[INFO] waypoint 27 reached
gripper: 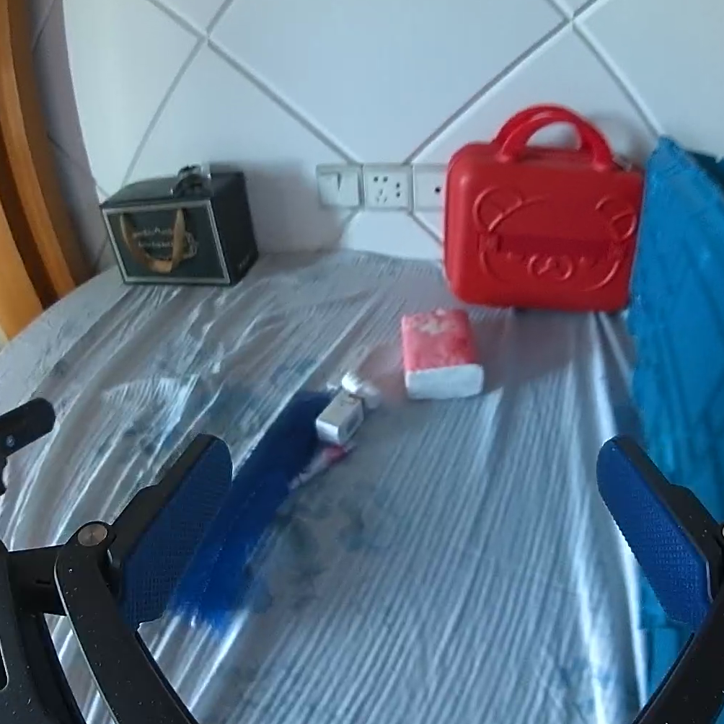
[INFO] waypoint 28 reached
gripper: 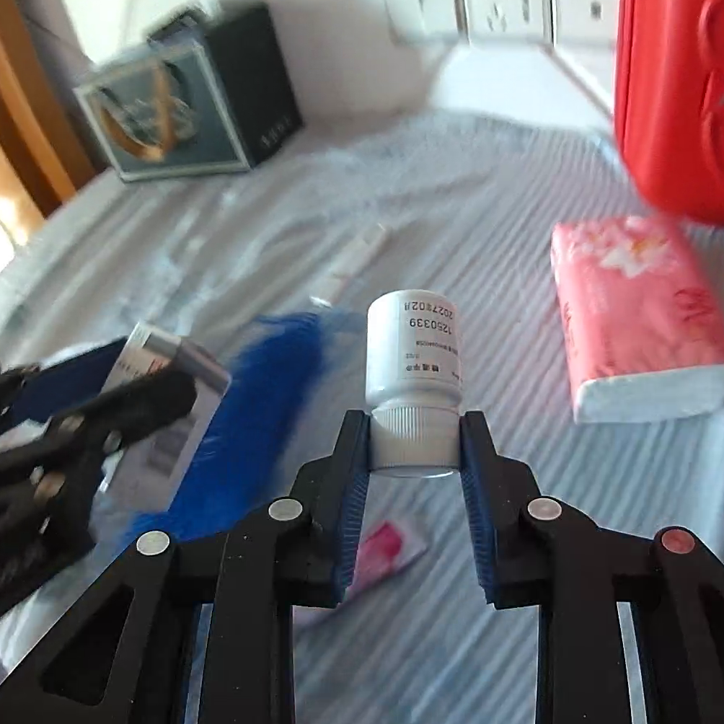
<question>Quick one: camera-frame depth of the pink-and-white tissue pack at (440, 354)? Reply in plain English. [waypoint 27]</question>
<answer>Estimated at 52.4 cm.</answer>
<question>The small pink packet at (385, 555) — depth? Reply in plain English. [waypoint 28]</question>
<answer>The small pink packet at (385, 555) sits about 19.7 cm away.</answer>
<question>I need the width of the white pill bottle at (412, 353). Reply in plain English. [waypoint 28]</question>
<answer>2.6 cm wide.</answer>
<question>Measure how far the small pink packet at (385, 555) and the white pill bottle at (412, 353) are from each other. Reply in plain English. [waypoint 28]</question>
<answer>That's roughly 13.6 cm.</answer>
